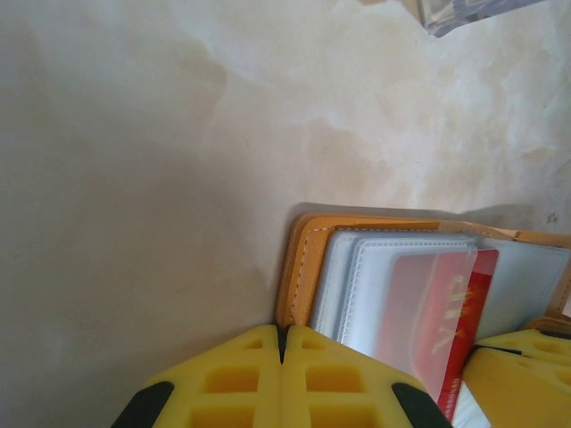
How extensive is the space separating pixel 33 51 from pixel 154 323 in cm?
5.4

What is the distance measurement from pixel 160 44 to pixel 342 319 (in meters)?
0.077

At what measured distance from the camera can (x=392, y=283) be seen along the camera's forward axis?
10.0cm

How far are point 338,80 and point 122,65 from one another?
0.049 meters

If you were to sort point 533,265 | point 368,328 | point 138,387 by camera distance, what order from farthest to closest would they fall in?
1. point 533,265
2. point 368,328
3. point 138,387

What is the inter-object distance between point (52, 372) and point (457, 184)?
0.419 ft

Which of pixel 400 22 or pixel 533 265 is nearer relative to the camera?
pixel 400 22

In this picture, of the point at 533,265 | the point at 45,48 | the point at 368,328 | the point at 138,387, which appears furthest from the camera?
the point at 533,265

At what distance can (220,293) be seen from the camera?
0.271 ft

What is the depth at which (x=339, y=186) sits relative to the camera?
94 millimetres

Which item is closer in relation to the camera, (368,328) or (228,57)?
(228,57)

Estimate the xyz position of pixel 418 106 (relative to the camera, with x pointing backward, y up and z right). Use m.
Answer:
(-0.102, 0.032, 0.041)

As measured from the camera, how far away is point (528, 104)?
0.446 ft

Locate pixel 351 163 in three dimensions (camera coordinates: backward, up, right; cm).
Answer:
(-9.4, 1.4, 1.9)

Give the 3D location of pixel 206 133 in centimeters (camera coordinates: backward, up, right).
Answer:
(-7.0, 1.7, -1.5)

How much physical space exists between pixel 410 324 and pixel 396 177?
0.151ft

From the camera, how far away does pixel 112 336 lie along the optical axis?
0.071 m

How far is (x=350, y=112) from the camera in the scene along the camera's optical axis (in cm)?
8.9

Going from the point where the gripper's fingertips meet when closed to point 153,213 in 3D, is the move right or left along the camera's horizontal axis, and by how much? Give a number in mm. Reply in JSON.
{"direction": "left", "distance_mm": 26}

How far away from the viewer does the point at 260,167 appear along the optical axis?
0.079m

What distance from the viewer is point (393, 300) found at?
10.2cm

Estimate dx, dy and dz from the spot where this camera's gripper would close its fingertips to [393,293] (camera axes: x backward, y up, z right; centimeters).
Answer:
(-0.8, 1.2, 3.2)

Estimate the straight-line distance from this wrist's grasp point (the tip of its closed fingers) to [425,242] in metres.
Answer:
0.050

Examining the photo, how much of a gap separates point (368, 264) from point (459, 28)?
0.246ft

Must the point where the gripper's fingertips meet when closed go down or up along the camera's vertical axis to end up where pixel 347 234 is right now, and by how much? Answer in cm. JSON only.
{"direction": "up", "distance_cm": 3.0}

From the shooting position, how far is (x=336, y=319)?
0.095 metres

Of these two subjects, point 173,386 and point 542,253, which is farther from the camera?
point 542,253
